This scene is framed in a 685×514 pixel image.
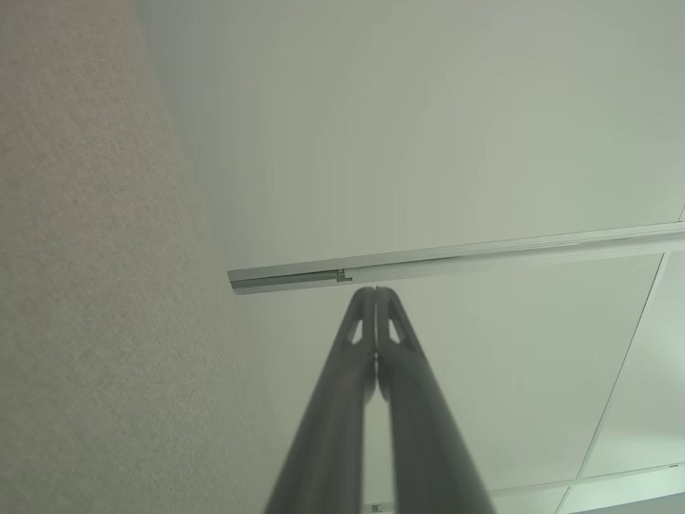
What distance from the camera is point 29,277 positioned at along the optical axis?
176 mm

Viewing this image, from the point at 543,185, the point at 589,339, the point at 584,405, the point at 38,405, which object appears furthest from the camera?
the point at 584,405

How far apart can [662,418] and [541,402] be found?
0.54m

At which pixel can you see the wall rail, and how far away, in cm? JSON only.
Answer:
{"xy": [494, 253], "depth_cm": 78.0}

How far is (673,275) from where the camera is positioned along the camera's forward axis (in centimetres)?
80.9

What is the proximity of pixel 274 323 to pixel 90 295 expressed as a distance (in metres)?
0.66

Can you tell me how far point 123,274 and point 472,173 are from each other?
626mm

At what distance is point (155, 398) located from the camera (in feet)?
0.84

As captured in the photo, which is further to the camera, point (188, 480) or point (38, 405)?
point (188, 480)

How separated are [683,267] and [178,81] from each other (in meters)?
1.21

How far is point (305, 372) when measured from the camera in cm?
93.0

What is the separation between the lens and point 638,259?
792 millimetres

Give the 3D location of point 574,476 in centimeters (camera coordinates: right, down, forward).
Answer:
(91.6, 87.5, 123.7)

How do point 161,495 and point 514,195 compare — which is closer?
point 161,495

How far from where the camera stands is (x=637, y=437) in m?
1.13

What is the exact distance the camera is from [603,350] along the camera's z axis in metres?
0.93

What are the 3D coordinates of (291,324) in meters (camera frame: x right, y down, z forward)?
(-0.123, 0.163, 0.856)

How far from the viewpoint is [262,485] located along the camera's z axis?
43.5 cm
